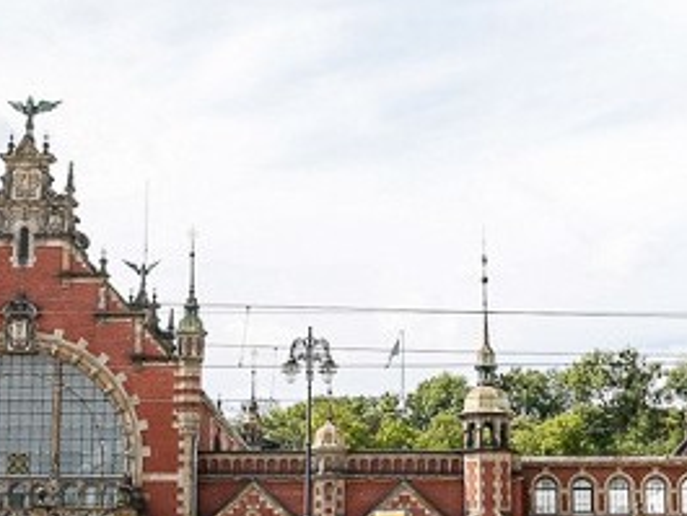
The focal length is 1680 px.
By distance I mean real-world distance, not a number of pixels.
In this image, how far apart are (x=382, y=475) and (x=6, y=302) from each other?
15.1 m

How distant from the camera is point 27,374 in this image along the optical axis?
2473 inches

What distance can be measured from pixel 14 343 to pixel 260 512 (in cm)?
1087

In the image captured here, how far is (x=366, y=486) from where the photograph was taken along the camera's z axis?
62170mm

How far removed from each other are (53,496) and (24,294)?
7.52 metres

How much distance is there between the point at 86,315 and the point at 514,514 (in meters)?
17.4

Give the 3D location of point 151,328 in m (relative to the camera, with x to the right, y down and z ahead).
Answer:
(-7.02, 2.60, 62.91)

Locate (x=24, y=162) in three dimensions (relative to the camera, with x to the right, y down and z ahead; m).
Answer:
(-11.90, -3.59, 64.48)

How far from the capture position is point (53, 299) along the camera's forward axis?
206ft

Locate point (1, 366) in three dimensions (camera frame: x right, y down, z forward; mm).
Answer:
(-12441, 3997, 62794)

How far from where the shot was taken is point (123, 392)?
6212cm

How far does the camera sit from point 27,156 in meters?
64.5

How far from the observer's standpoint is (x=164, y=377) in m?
62.2

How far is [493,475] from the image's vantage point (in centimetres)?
6187

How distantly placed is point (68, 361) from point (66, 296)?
2.39 m

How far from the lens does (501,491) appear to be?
6180 cm

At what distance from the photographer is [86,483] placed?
61.2 meters
